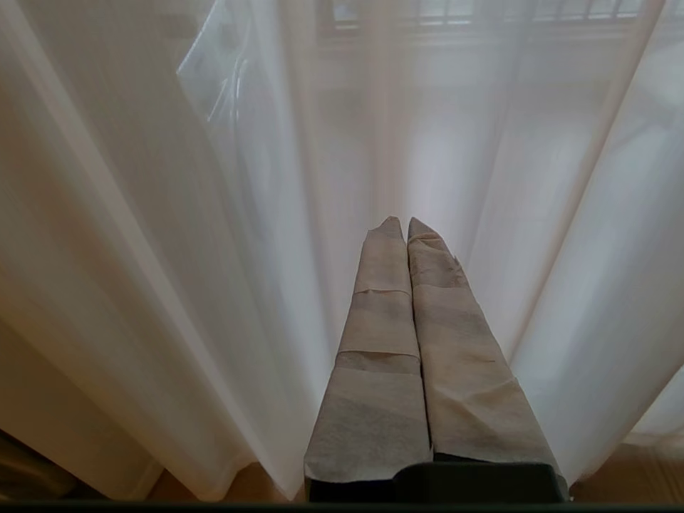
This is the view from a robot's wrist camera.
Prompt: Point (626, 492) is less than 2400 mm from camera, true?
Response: Yes

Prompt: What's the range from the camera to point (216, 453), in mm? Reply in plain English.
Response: Point (216, 453) lies at roughly 1024 mm from the camera.

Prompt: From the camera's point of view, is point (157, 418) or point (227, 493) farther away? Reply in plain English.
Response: Checking point (227, 493) against point (157, 418), the farther from the camera turns out to be point (227, 493).

